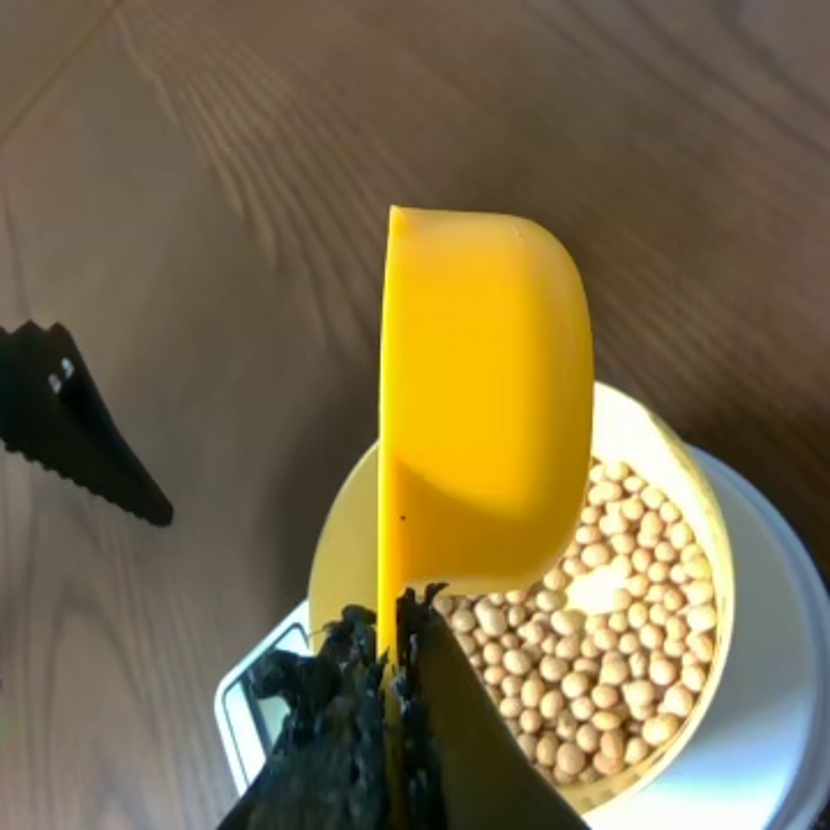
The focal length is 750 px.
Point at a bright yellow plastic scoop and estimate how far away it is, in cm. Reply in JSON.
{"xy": [489, 337], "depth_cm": 10.5}
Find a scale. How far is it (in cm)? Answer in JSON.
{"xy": [750, 775], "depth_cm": 18.9}
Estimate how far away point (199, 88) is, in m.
0.586
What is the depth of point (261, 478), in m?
0.381
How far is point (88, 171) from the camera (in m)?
0.645
